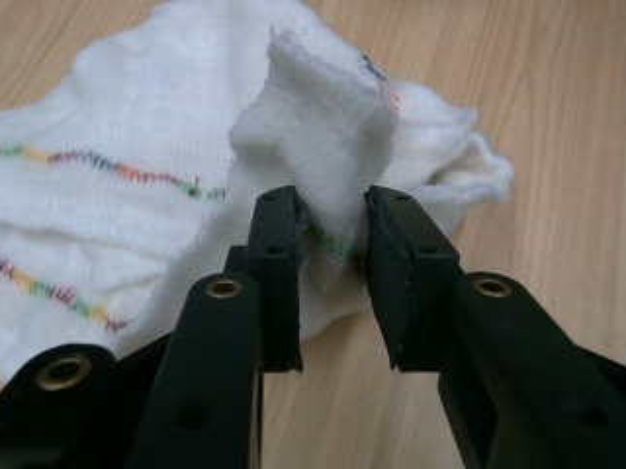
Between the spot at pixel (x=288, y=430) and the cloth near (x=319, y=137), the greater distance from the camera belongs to the spot at pixel (x=288, y=430).
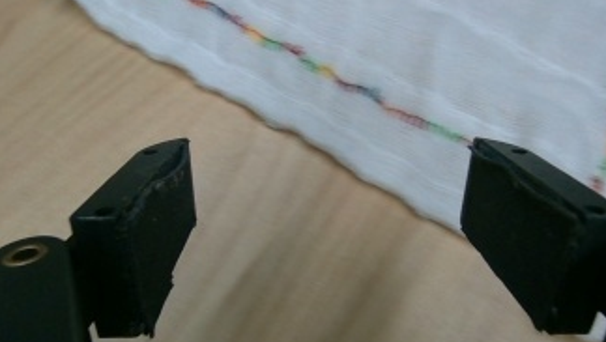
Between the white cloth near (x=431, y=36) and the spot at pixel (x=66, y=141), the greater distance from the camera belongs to the white cloth near (x=431, y=36).
